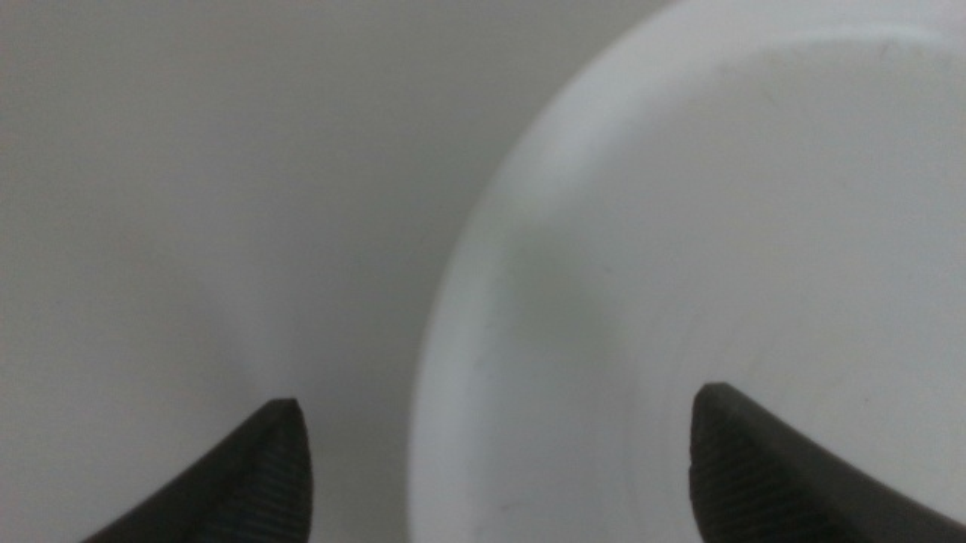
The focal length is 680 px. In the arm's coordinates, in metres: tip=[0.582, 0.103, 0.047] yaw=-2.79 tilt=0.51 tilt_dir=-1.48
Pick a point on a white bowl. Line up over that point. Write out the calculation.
White bowl: pixel (710, 257)
Where the gripper would land: (482, 431)
Offset right in the image ≈ 0.056 m
Offset up in the image ≈ 0.038 m
Image right, in the arm's axes = (cos(yaw), sin(yaw)) = (cos(-2.79), sin(-2.79)) = (-0.939, -0.344)
Image up, in the arm's axes = (-sin(yaw), cos(yaw)) = (0.344, -0.939)
Move = offset right × image right + offset up × image up = 0.056 × (-0.939, -0.344) + 0.038 × (0.344, -0.939) = (-0.040, -0.055) m
Goal = tip + move = (0.582, 0.103) + (-0.040, -0.055) = (0.542, 0.048) m
Distance to move = √((-0.040)² + (-0.055)²) = 0.068 m
Lined up to begin with (within 0.02 m)? 0.068 ≥ 0.02, so no
